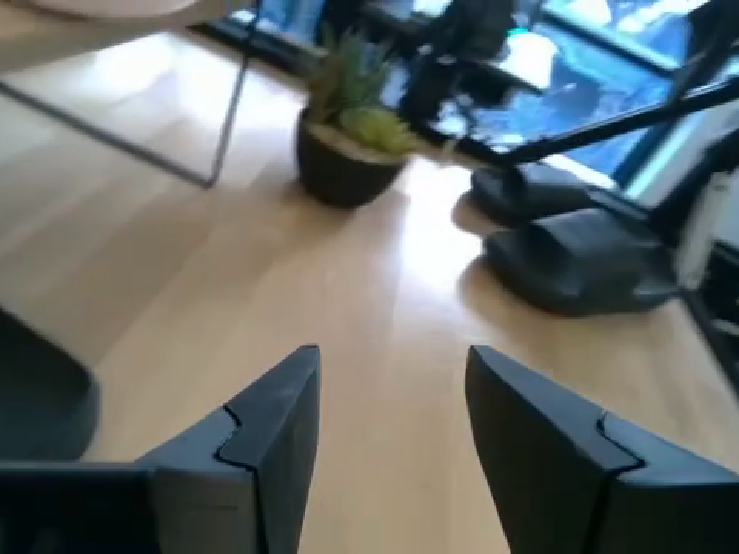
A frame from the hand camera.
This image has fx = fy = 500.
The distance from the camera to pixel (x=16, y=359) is 18.9 cm.
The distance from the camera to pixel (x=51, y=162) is 32.9 cm.
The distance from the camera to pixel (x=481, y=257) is 47.0 cm.
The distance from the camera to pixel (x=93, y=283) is 26.6 cm.
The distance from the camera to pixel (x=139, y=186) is 34.7 cm.
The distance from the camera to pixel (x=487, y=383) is 8.4 cm.
